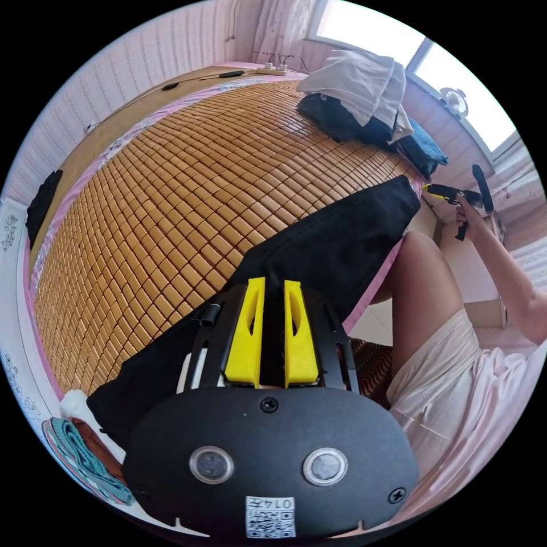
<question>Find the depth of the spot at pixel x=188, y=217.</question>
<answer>about 28.2 cm</answer>
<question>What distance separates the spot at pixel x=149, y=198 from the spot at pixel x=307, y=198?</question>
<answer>about 37.0 cm</answer>
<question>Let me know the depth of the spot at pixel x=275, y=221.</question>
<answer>about 29.8 cm</answer>
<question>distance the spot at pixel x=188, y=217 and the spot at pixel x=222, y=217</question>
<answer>about 7.3 cm</answer>
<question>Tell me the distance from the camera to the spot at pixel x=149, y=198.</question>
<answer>about 28.0 cm</answer>
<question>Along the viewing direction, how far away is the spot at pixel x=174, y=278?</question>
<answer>about 25.7 cm</answer>
